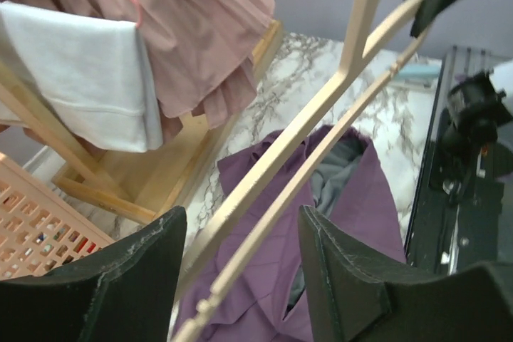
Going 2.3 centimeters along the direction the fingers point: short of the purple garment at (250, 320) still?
yes
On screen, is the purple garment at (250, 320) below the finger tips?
yes
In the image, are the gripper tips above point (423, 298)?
yes
